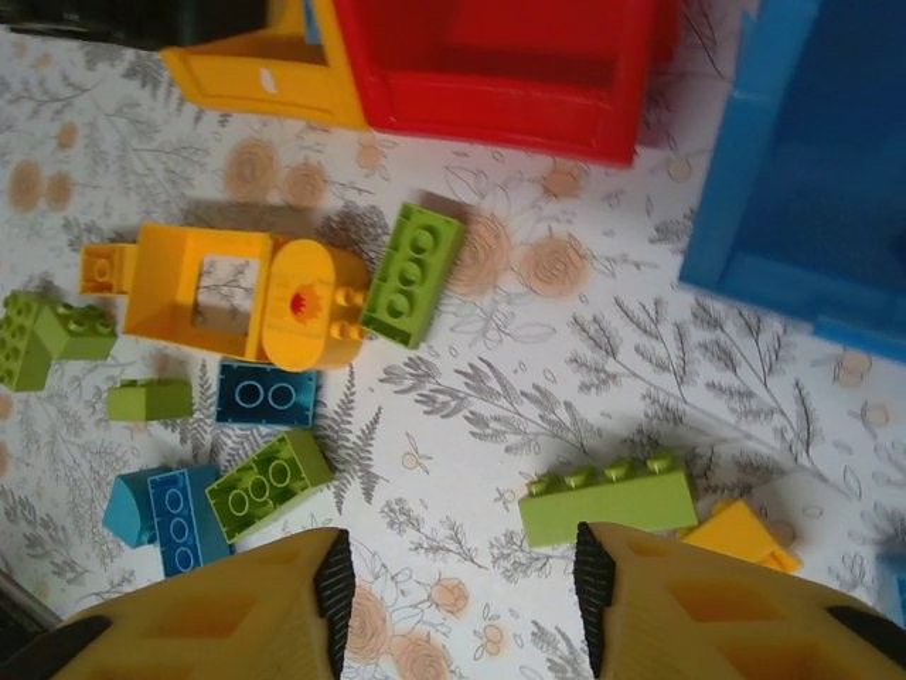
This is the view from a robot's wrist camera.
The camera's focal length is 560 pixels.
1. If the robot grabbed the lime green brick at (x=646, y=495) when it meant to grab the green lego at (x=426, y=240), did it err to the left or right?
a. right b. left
a. right
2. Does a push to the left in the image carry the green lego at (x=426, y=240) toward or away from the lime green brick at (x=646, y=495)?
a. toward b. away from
b. away from
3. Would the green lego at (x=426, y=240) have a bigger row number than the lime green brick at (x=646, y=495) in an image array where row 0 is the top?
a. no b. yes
a. no
